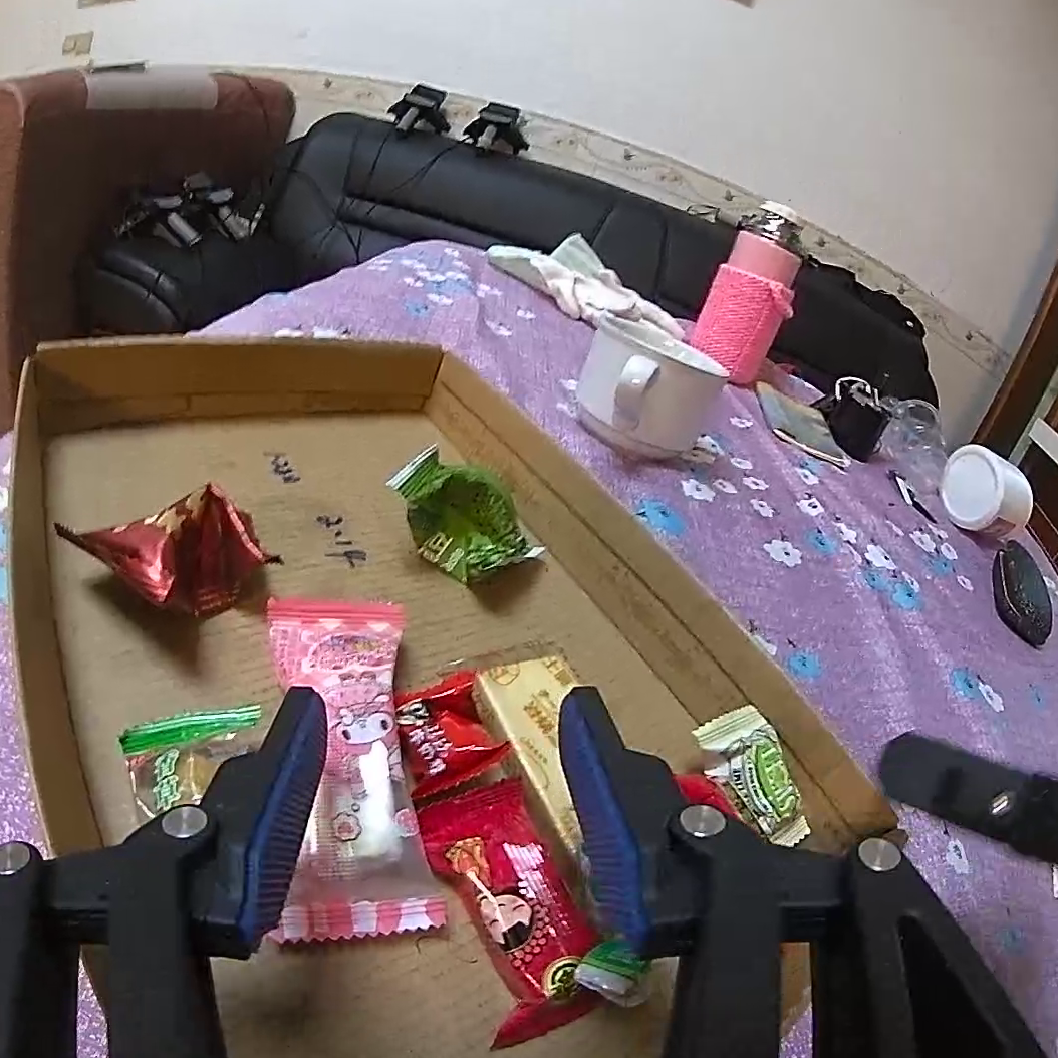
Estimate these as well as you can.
- Which is horizontally closer to the image's left edge, the pink knitted bottle seen at [745, 300] or the pink candy pack?
= the pink candy pack
- Suppose the picture is drawn on a screen starting at its bottom row. Which shows up first, the pink knitted bottle seen at [745, 300] or the pink candy pack?
= the pink candy pack
- If crop_x is updated from the green wrapper seen at [464, 516]'s center x to the white mug's center x, does the crop move toward the right or left?
= right
- Suppose two grippers wait at opposite side edges of the image. Which one, left or right, has the shorter reach to the pink candy pack?
= left
- First claim: the green wrapper seen at [464, 516] is closer to the camera than the pink candy pack. Second claim: the pink candy pack is closer to the camera than the green wrapper seen at [464, 516]. Which should be rejected, the second claim or the first claim?
= the first claim
- From the camera, which is not to the left of the other, the crumpled dark red wrapper seen at [173, 546] or the beige bar?
= the beige bar
